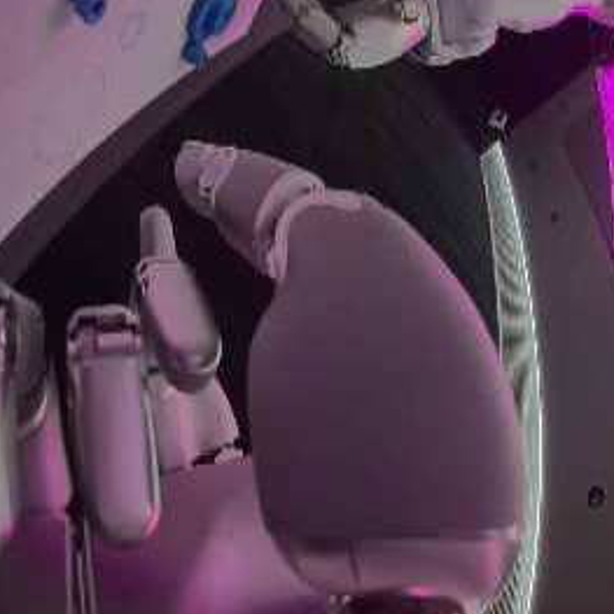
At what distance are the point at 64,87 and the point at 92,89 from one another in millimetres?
32

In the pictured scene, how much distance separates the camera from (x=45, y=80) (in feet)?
0.345

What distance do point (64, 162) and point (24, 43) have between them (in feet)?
0.373

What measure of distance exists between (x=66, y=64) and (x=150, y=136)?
0.234m

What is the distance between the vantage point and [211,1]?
20.0 centimetres

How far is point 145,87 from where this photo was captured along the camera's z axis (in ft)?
0.726

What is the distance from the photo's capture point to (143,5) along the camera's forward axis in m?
0.141

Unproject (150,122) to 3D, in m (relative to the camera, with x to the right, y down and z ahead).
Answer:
(-0.179, -0.174, 0.310)

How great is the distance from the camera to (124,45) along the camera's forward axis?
15.3 centimetres

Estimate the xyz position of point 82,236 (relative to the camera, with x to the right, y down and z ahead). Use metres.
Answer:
(-0.224, -0.055, 0.258)

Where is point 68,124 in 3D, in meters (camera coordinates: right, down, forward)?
(-0.154, -0.096, 0.151)

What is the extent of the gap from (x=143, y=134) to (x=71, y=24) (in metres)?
0.235

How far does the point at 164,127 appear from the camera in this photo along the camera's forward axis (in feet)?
1.136

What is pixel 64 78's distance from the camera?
0.388ft

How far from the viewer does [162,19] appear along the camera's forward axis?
17.3 centimetres

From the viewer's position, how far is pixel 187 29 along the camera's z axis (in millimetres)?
215
